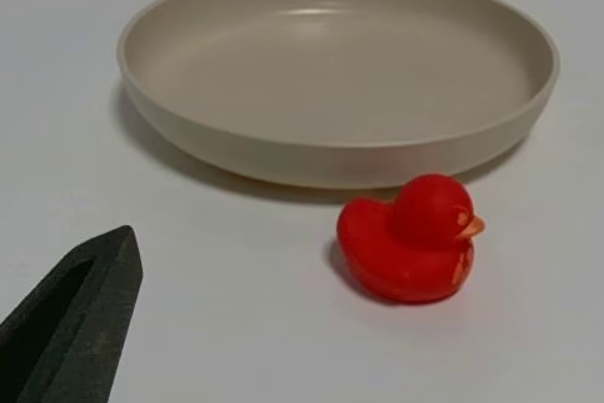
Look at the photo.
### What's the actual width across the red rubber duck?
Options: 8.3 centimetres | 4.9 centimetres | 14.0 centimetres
4.9 centimetres

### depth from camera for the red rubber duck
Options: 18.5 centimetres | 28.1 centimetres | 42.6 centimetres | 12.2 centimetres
28.1 centimetres

